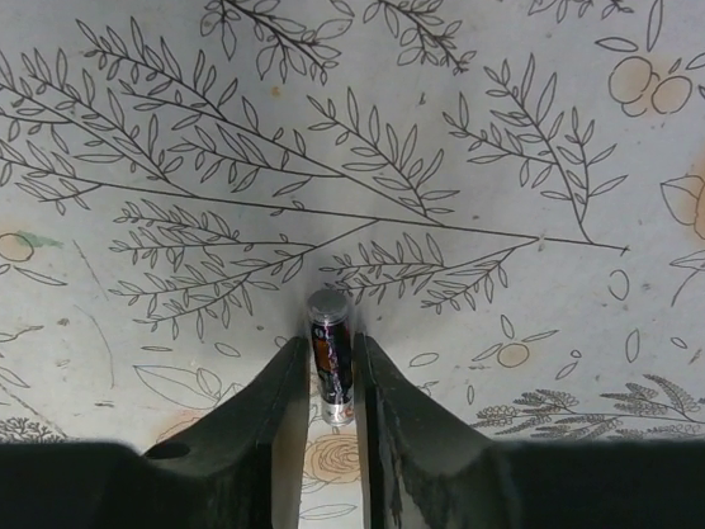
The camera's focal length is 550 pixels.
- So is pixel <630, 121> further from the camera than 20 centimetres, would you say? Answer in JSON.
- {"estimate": false}
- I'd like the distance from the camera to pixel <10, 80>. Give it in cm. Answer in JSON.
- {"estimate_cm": 10.5}
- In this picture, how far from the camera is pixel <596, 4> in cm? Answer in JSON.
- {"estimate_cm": 10.7}
